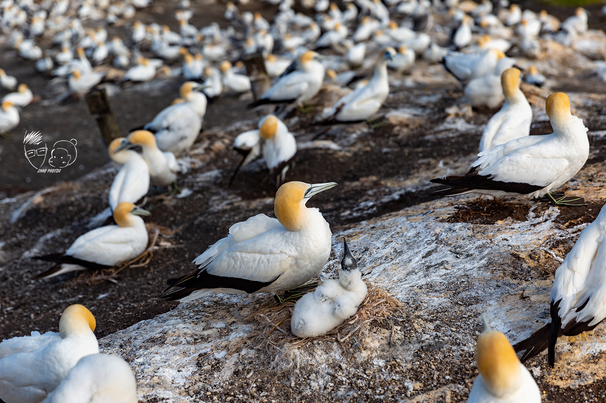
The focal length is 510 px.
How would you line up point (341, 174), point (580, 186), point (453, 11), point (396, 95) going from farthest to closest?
1. point (453, 11)
2. point (396, 95)
3. point (341, 174)
4. point (580, 186)

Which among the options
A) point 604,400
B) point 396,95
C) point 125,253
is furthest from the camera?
point 396,95

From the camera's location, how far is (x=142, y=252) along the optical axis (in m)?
5.92

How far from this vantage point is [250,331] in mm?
3527

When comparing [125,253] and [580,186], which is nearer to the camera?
[580,186]

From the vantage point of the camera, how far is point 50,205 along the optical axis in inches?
297

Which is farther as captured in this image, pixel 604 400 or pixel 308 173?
pixel 308 173

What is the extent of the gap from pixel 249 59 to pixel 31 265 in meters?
5.51

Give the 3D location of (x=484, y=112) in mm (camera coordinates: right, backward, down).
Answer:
(2997, -8390, -1472)

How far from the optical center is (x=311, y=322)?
3.15m

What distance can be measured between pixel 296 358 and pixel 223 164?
5770 millimetres

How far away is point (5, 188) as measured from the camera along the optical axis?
9234 mm

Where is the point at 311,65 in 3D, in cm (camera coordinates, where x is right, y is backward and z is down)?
(16, -931, -248)

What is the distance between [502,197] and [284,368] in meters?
2.56

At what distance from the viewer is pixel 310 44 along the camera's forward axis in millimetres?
19803

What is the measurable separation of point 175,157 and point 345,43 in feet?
34.1

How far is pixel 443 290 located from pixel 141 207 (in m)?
4.85

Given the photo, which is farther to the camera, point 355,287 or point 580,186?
point 580,186

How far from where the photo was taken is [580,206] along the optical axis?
420 cm

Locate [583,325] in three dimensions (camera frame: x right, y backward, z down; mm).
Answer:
(1526, -2772, 672)

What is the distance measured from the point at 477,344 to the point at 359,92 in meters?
6.46

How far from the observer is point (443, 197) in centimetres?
519

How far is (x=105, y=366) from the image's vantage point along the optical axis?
8.89 ft
